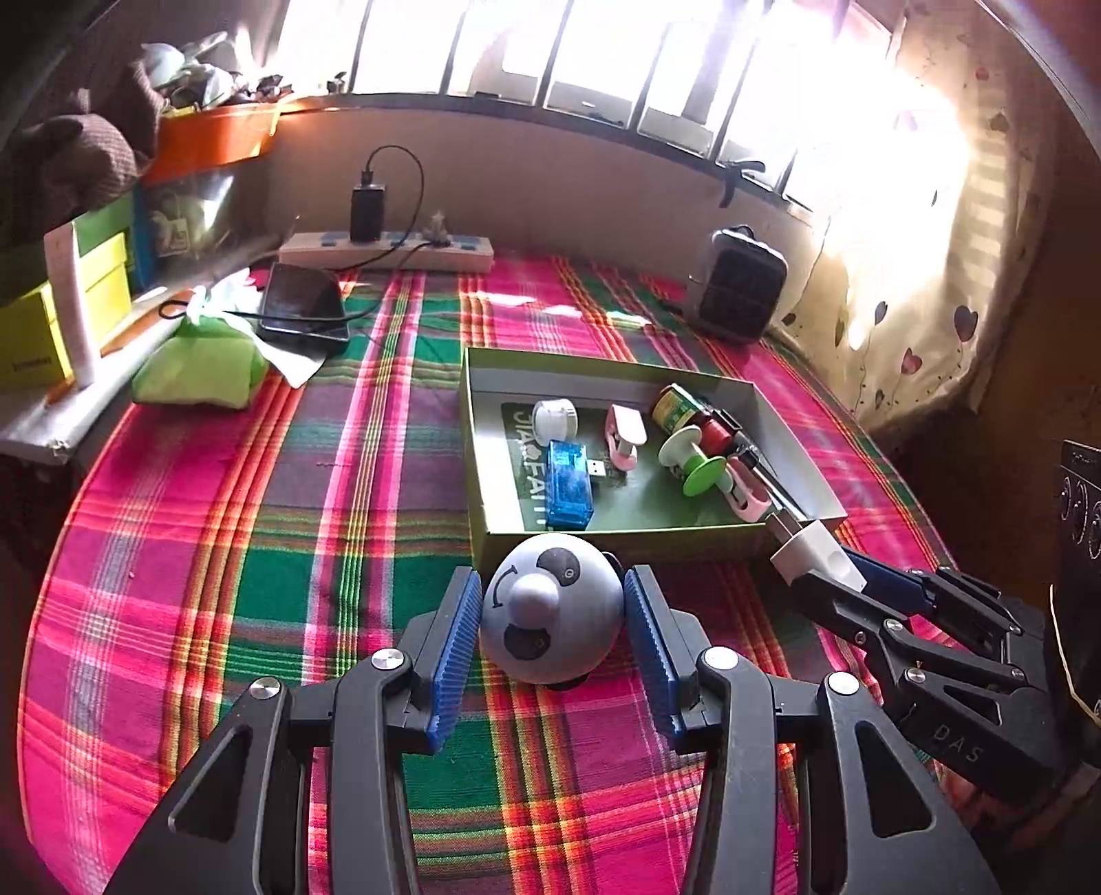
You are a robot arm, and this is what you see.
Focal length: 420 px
- Estimate the distance that separates the plaid cloth at (281, 535) and the green pouch at (208, 365).
- 123 millimeters
- How far away from the viewer does the plaid cloth at (281, 535) sit?
- 173 millimeters
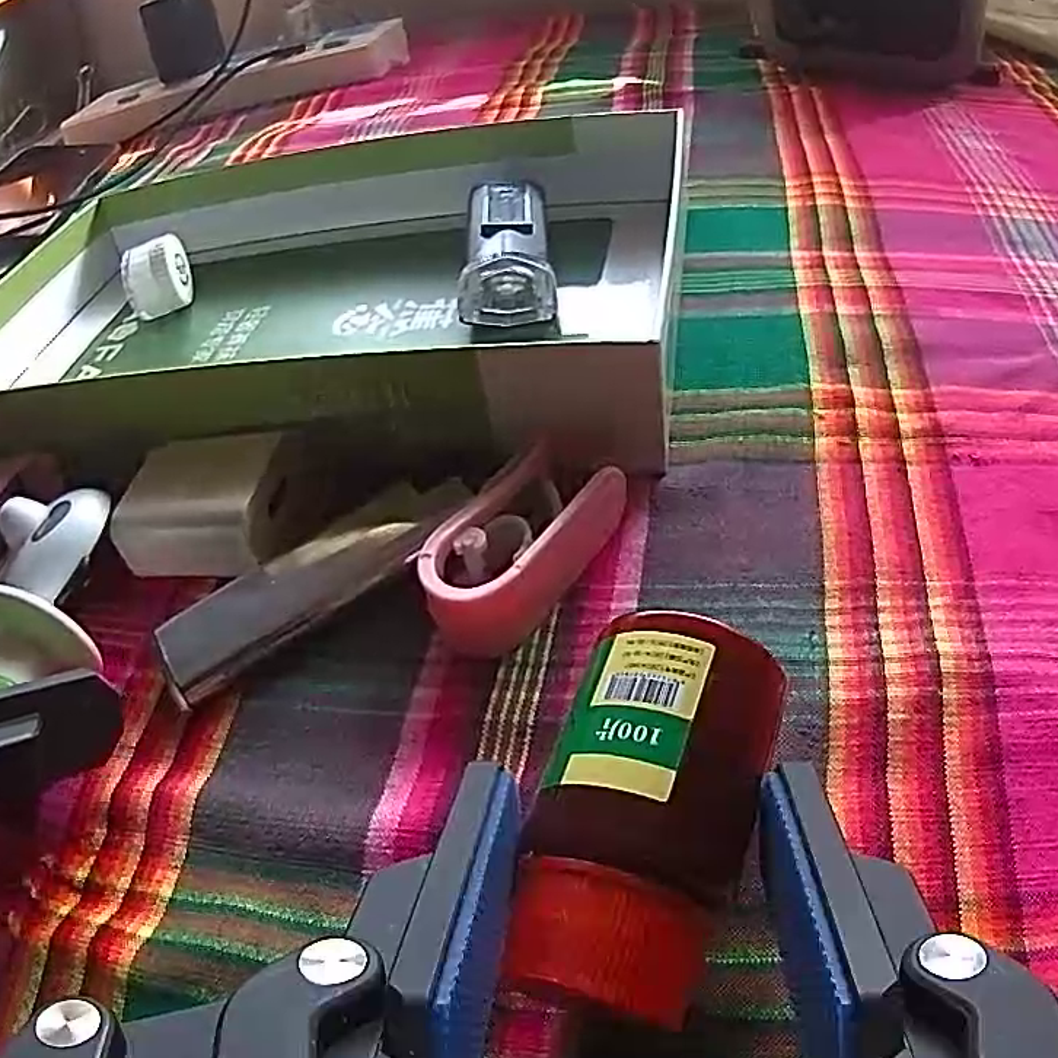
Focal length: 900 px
- Estimate the distance that separates the dark red bottle at (639, 825) and the box at (324, 260).
- 253 millimeters
- How far away from the viewer does the box at (324, 260) sit?
- 289 millimeters
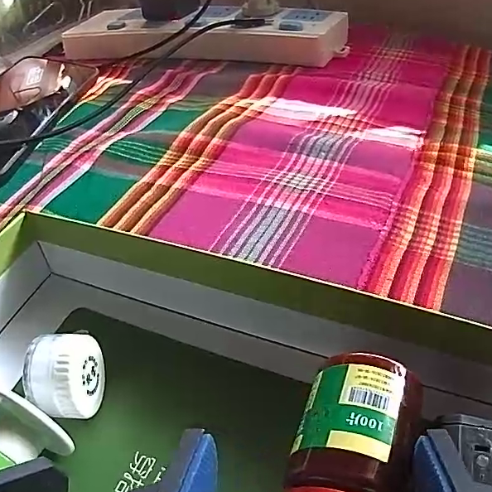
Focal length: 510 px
- Estimate the distance that separates the pink-and-green plaid cloth at (472, 183) and the white power strip at (293, 37).
- 182 millimeters
- How far away from the viewer does the green label at (353, 407) sit?
- 120 millimeters
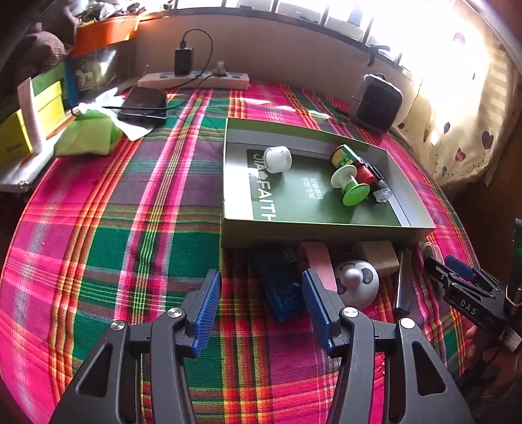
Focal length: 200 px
- Estimate the distance that separates the power strip at (165, 80) and the white cap at (278, 158).
- 346 millimeters
- How far away from the viewer does the power strip at (165, 80) sit?
- 313 millimeters
